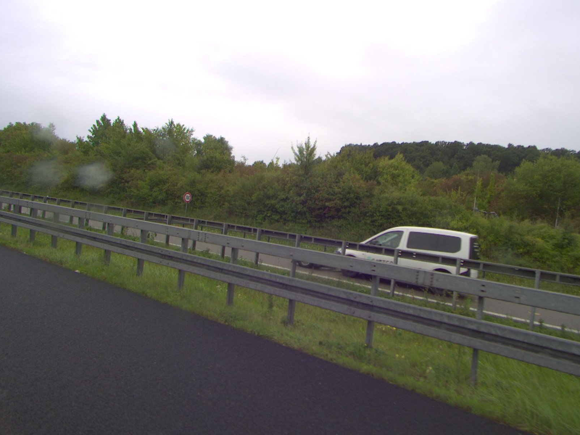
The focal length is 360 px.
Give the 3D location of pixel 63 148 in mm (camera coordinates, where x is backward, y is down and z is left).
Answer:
(-58341, -10313, 35380)

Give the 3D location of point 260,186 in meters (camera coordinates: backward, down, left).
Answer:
(-28.39, -2.31, 2.25)

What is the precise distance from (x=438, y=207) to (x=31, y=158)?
205 ft

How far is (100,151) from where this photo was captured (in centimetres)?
4557

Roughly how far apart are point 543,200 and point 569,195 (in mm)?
3246

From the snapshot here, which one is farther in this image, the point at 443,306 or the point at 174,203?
the point at 174,203

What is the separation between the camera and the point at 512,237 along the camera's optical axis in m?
18.0

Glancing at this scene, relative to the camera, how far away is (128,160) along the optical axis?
135 ft

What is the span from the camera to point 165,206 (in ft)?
113

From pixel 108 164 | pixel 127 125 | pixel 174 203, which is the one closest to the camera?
pixel 174 203

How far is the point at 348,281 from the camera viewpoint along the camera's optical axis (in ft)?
32.5

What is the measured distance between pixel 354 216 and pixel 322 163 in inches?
413

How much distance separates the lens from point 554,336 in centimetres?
600

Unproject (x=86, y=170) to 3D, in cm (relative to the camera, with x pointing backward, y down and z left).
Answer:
(-4428, -541, 2426)

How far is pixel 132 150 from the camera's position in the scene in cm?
4048

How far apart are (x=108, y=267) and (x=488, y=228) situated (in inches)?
742

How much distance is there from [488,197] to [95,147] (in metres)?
53.8

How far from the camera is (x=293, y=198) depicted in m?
25.8

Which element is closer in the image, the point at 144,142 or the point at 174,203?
the point at 174,203

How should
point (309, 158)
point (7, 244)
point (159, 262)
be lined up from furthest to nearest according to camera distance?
point (309, 158) → point (7, 244) → point (159, 262)

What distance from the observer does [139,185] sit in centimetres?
3613

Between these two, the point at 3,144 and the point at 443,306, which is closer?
the point at 443,306

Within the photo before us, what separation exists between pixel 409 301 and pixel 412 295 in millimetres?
398
